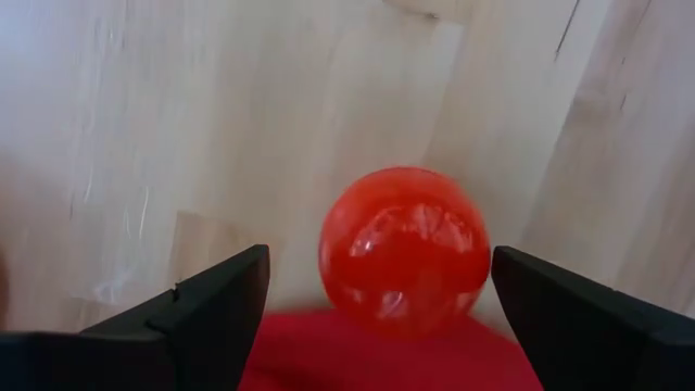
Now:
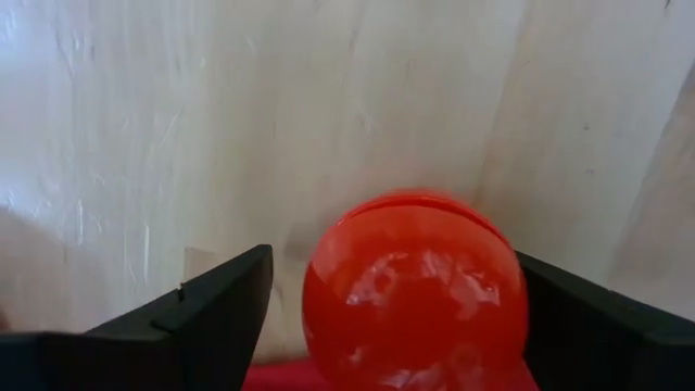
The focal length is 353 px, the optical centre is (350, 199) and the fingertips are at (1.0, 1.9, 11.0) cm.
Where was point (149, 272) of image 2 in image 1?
[143, 231]
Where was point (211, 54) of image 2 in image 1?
[219, 64]
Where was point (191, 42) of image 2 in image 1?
[204, 53]
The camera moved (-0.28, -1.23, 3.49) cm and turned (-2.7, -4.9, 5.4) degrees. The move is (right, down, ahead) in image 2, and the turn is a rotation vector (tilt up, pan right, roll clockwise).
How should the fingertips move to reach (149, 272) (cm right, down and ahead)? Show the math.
Match in image 1: (143, 231)
Lens distortion: small
With the camera's turn undone = (143, 231) rotated by (2.7, 4.9, -5.4) degrees = (185, 230)
Shift in y = 230 - 272 = -42 px
Pixels from centre = 230 - 199 = 31 px
Depth = (focal length * move down - pixels from centre * move ahead) / shift = (353 * (-1.23) - 31 * 3.49) / (-42) = (-434.19 - 108.19) / (-42) = -542.38 / (-42) = 12.9 cm
Right of the camera = (x - centre x) * depth / focal length = (149 - 350) * 12.9 / 353 = -7.3 cm
Down from the camera = (y - centre y) * depth / focal length = (272 - 199) * 12.9 / 353 = 2.7 cm
Offset = (right, down, depth) - fingertips = (-7.3, 2.7, 12.9) - (1.0, 1.9, 11.0) = (-8.3, 0.8, 1.9) cm
Between the fingers? no
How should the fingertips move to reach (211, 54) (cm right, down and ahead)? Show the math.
Match in image 1: (219, 64)
Lens distortion: small
With the camera's turn undone = (219, 64) rotated by (2.7, 4.9, -5.4) degrees = (238, 60)
Shift in x = 238 - 211 = 27 px
Pixels from centre = 238 - 350 = -112 px
Depth = (focal length * move right - pixels from centre * move ahead) / shift = (353 * (-0.28) - (-112) * 3.49) / 27 = (-98.84 - (-390.88)) / 27 = 292.04 / 27 = 10.8 cm
Right of the camera = (x - centre x) * depth / focal length = (211 - 350) * 10.8 / 353 = -4.3 cm
Down from the camera = (y - centre y) * depth / focal length = (54 - 199) * 10.8 / 353 = -4.4 cm
Offset = (right, down, depth) - fingertips = (-4.3, -4.4, 10.8) - (1.0, 1.9, 11.0) = (-5.3, -6.3, -0.2) cm
Between the fingers? no
